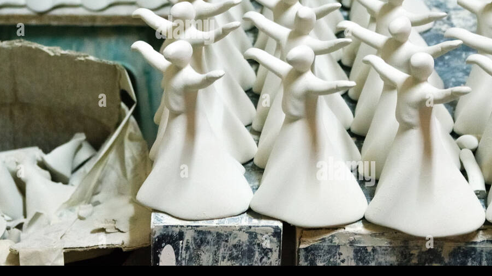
From the image, the width of the dust-covered wooden block seen at 218,238 is estimated at 0.14 metres.
The dust-covered wooden block seen at 218,238 has a depth from the camera of 1.31 metres.
Taking its longest dimension, the unglazed porcelain figure seen at 421,161 measures about 0.19 metres.
